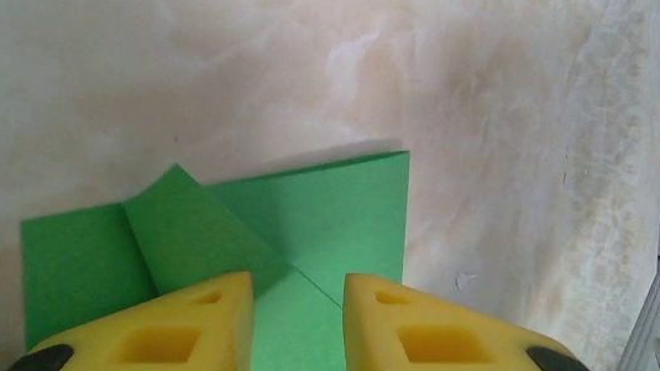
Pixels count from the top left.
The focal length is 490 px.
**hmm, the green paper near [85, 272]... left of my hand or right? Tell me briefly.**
Left.

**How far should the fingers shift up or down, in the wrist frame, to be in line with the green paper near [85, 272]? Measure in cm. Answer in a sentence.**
Moving 1.8 centimeters up aligns it.

